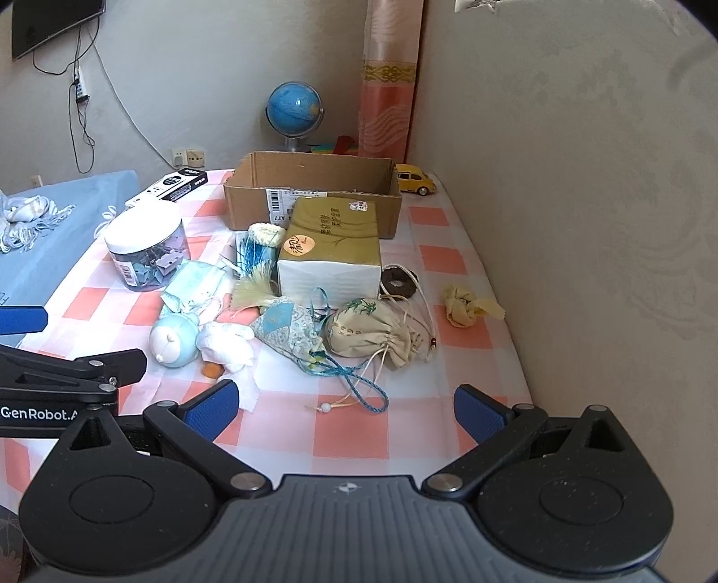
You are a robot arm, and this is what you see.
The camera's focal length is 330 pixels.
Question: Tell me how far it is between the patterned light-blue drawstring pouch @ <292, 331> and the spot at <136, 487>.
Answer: I'd say 23.3 cm.

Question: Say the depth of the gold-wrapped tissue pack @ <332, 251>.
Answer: About 30.3 cm.

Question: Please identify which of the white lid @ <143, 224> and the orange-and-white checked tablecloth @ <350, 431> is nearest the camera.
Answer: The nearer one is the orange-and-white checked tablecloth.

